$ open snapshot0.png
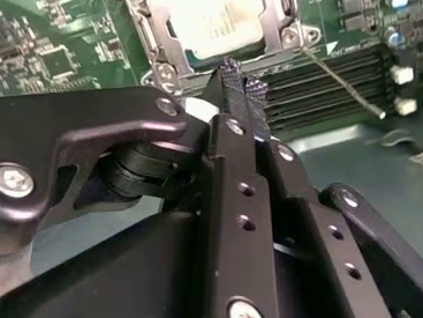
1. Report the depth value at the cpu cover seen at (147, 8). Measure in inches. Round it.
~9 in
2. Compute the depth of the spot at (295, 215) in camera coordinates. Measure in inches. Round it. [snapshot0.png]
~4 in
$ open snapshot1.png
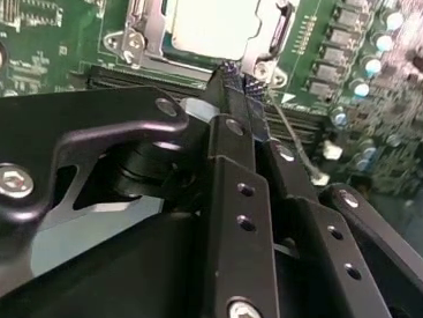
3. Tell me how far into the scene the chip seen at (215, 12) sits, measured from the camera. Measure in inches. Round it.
~9 in
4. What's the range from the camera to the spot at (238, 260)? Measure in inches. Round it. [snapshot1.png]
~3 in
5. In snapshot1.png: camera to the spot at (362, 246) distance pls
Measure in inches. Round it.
~4 in
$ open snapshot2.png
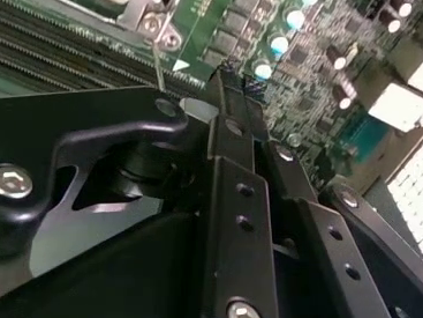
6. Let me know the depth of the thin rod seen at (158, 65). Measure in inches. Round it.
~9 in
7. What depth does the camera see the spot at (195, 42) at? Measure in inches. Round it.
~8 in
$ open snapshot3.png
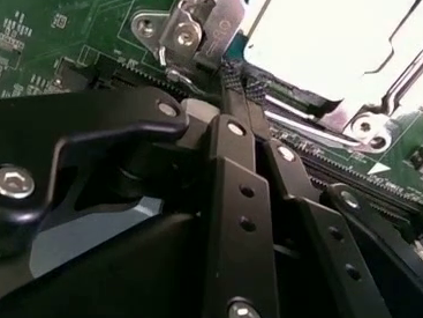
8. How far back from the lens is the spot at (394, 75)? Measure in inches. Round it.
~6 in
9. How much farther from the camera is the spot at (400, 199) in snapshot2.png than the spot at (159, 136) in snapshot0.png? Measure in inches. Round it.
4 in
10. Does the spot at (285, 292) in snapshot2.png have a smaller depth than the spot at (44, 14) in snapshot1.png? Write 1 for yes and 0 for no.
1
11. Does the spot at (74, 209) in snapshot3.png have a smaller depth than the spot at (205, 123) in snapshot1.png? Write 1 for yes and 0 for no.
1
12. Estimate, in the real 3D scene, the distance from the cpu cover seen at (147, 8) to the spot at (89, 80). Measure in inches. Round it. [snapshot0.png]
~2 in
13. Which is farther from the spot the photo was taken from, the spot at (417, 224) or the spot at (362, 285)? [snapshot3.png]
the spot at (417, 224)
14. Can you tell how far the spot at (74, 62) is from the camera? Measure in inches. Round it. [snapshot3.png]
~6 in
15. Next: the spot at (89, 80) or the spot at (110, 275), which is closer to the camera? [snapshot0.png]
the spot at (110, 275)
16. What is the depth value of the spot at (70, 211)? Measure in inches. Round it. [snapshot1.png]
~4 in
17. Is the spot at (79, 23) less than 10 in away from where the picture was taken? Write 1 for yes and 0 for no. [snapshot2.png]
1
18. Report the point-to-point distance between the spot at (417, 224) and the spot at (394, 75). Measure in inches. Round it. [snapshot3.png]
~3 in
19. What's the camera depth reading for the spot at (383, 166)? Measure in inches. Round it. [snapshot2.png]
~9 in
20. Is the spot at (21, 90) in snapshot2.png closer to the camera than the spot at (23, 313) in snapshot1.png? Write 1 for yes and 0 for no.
0
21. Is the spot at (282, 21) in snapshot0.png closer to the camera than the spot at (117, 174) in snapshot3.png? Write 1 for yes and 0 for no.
0
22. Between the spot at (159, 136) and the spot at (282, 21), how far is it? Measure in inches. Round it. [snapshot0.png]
~6 in
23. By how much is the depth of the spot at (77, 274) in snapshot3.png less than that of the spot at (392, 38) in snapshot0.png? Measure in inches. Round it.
7 in
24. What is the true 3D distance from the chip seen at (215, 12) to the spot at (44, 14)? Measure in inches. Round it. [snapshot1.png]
~4 in
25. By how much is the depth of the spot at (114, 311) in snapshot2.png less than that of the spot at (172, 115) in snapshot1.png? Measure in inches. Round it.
2 in
